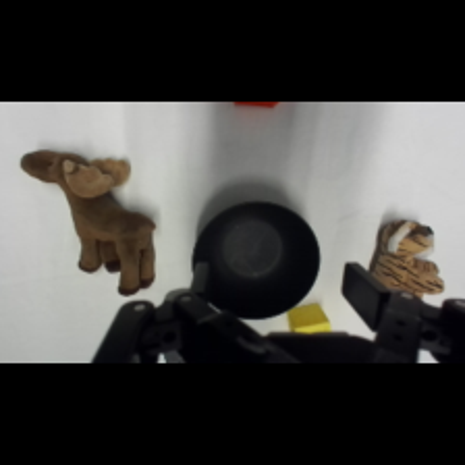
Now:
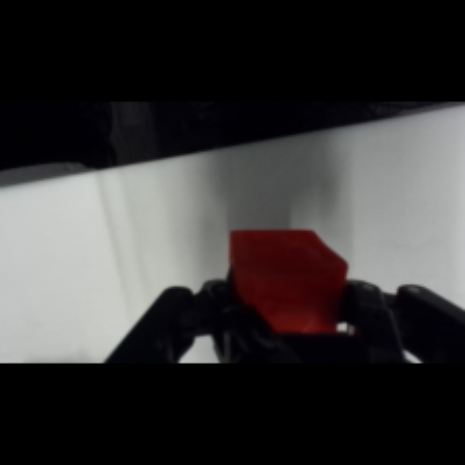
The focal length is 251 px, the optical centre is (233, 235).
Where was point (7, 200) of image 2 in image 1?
out of view
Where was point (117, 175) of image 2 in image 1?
out of view
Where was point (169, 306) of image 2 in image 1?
on the gripper
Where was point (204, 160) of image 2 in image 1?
out of view
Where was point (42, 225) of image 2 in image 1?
out of view
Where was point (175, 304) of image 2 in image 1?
on the gripper
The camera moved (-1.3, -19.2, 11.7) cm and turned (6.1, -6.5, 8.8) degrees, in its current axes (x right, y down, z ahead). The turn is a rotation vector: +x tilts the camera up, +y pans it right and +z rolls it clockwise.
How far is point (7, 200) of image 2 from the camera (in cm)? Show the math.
Match in image 1: out of view, so can't triangulate
Estimated depth ≈ 24.1 cm
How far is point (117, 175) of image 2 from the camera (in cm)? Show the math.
Match in image 1: out of view, so can't triangulate
Estimated depth ≈ 23.0 cm
